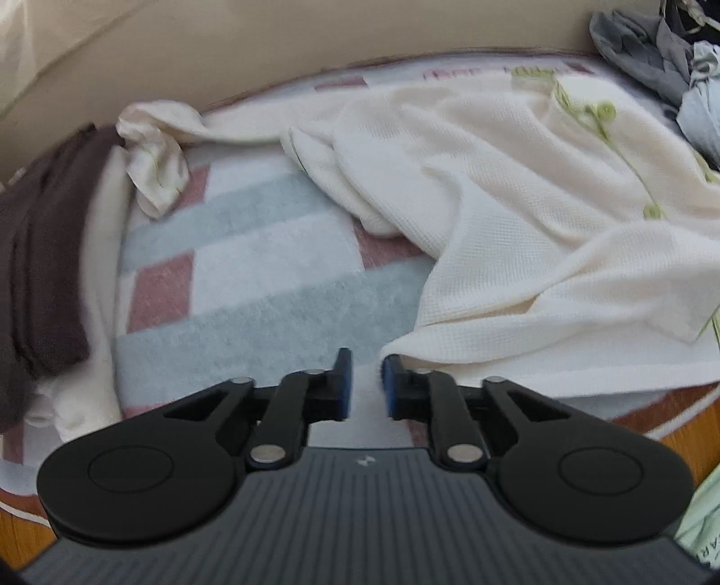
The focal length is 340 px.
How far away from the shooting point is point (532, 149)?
0.722 ft

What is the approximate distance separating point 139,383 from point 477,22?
0.671 metres

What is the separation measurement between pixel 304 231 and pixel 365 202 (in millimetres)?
51

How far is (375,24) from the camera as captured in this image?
39.9 centimetres

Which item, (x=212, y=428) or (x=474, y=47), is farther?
(x=474, y=47)

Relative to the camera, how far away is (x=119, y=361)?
0.680 feet

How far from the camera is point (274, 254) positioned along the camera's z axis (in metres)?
0.241

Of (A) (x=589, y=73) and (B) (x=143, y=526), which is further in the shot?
(A) (x=589, y=73)

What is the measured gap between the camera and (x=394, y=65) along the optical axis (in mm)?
455

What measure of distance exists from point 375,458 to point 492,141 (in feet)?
0.838

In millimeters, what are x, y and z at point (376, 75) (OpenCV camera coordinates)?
(19, -337, 439)

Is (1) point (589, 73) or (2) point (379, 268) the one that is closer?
(2) point (379, 268)

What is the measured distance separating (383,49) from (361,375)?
50.9 centimetres

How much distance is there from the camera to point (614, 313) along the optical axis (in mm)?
154

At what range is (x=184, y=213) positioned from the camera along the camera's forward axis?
293 mm

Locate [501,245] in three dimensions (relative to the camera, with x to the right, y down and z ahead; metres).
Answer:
(0.081, -0.028, 0.184)

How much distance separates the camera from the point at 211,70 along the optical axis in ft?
1.309
